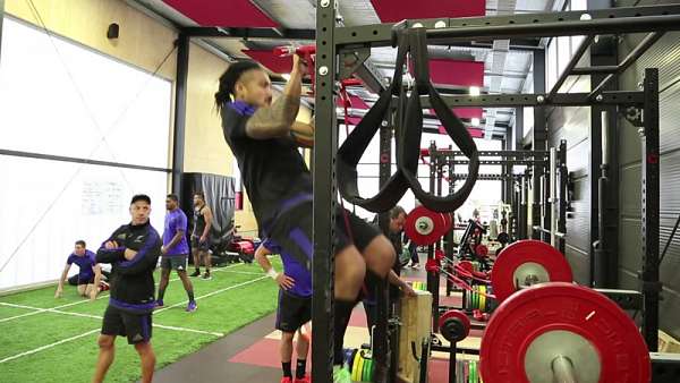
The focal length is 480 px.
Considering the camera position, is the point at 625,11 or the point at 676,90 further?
the point at 676,90

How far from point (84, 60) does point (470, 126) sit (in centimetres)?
986

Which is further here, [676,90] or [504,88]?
[504,88]

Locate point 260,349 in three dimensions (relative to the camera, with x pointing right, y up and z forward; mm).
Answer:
(-696, -1378, 4195)

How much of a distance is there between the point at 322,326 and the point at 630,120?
7.60ft

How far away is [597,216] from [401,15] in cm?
300

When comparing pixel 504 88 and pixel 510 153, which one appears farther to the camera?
pixel 504 88

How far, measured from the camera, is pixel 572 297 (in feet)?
4.20

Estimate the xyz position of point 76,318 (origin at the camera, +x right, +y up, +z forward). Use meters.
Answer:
(-2.71, -1.31, 4.95)

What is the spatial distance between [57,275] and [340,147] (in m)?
7.03

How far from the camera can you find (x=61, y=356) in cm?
377

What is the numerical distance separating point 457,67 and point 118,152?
230 inches

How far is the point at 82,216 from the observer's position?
738 cm

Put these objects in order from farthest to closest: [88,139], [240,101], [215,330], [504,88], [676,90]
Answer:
[504,88]
[88,139]
[215,330]
[676,90]
[240,101]

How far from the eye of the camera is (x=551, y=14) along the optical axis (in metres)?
1.30

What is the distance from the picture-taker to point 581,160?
5668 mm

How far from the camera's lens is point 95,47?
7.41 m

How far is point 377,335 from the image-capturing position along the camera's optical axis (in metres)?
2.24

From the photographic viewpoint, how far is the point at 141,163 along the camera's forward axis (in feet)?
28.1

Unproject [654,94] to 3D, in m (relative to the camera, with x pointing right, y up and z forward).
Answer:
(1.72, 0.53, 2.63)

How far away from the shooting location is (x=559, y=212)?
17.1 ft

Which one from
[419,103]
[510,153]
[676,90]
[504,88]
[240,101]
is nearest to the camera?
[419,103]

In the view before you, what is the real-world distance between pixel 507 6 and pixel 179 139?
6.53 m
